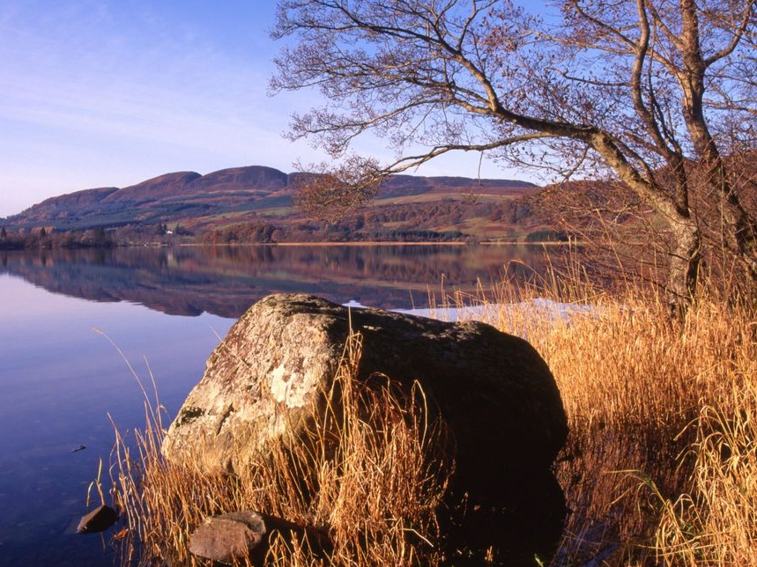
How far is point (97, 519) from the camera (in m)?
6.14
